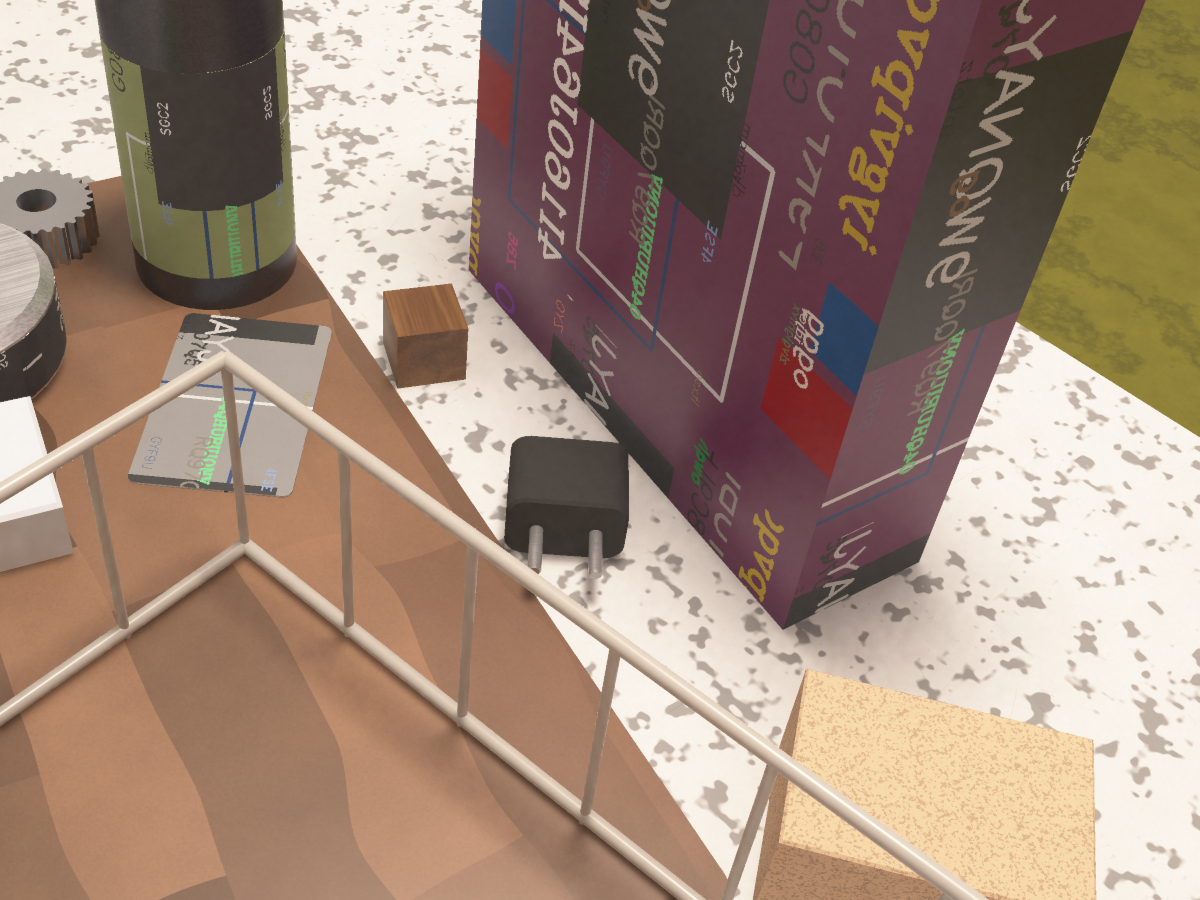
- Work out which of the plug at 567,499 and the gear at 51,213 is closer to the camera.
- the plug
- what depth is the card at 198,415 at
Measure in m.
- 0.503 m
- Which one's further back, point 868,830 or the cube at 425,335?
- the cube at 425,335
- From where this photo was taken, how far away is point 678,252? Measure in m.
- 0.441 m
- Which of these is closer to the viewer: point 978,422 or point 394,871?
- point 394,871
